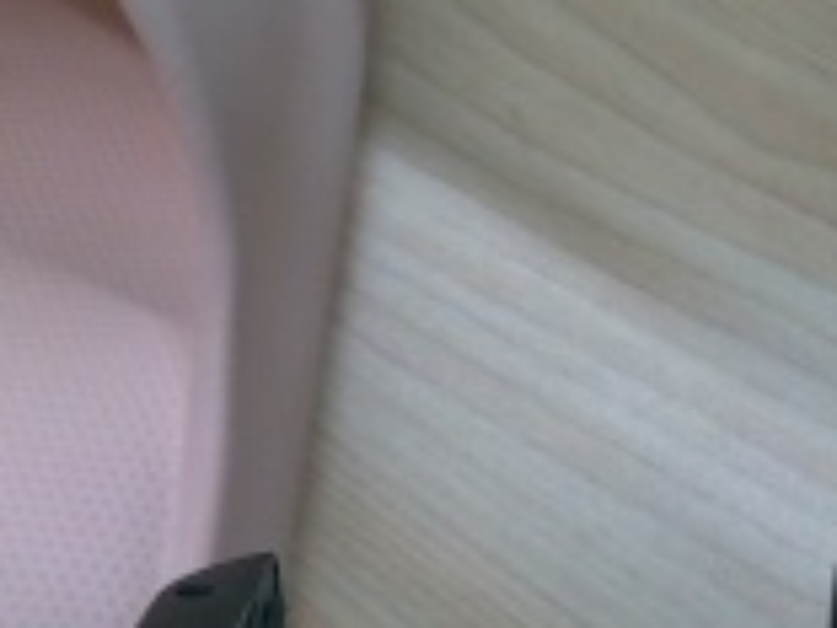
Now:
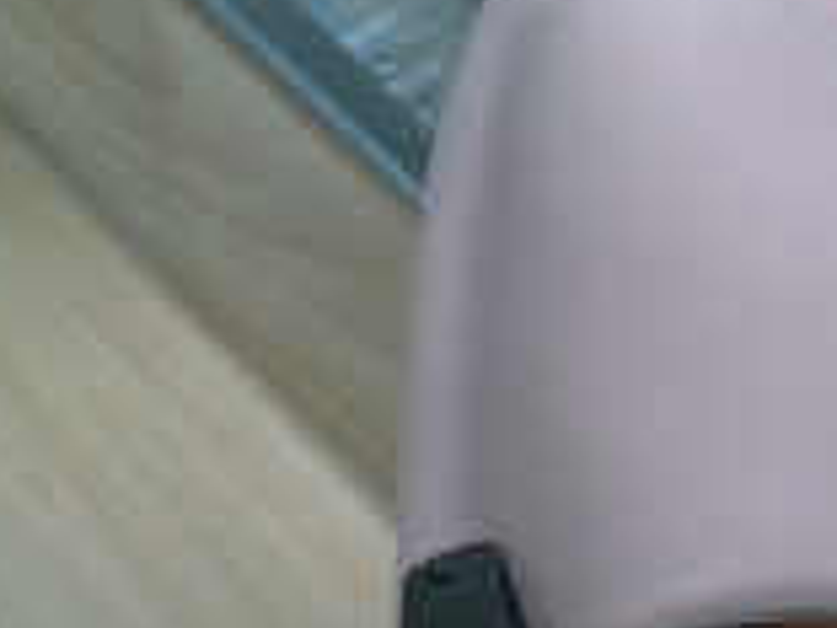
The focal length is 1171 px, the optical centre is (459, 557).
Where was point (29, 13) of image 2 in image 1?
out of view
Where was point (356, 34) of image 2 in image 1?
out of view
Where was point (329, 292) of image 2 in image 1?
out of view
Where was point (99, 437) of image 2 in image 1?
out of view
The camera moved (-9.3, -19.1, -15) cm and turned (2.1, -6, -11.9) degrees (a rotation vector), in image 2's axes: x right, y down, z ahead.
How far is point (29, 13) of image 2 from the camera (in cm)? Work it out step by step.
Same point in image 1: out of view, so can't triangulate
Estimated depth: about 43.9 cm
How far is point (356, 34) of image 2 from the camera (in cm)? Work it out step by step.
Same point in image 1: out of view, so can't triangulate
Estimated depth: about 43.6 cm
